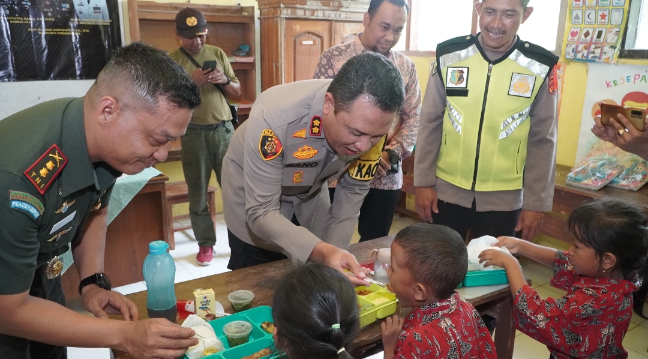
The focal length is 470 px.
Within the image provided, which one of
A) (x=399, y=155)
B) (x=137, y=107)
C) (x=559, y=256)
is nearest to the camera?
(x=137, y=107)

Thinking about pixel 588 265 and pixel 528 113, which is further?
pixel 528 113

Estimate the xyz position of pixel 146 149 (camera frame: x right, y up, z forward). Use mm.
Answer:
(-426, 71, 1132)

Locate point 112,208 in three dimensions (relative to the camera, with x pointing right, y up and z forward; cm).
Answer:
(-134, -18, 299)

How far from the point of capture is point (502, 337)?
6.03 ft

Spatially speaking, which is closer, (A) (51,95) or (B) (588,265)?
(B) (588,265)

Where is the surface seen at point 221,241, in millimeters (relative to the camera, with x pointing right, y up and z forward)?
(-936, -559, 4297)

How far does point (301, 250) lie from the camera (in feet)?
5.10

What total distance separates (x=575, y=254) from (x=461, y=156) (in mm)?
736

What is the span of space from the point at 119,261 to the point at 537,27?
3.64 meters

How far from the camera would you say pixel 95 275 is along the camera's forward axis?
4.75ft

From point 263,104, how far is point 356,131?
414 millimetres

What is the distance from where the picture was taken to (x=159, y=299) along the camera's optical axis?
1.37 m

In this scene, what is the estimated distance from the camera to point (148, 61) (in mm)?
1122

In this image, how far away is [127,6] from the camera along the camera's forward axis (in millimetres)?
4062

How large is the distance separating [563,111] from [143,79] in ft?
11.1

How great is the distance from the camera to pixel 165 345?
3.54 feet

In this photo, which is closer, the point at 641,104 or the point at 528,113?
the point at 528,113

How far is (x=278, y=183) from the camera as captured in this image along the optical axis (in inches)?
64.2

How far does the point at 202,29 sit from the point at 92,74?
1186 mm

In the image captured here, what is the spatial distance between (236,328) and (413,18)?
441 cm

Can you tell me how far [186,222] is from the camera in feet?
15.3

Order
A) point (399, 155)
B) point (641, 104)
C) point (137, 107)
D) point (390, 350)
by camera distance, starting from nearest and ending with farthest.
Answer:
point (137, 107)
point (390, 350)
point (399, 155)
point (641, 104)
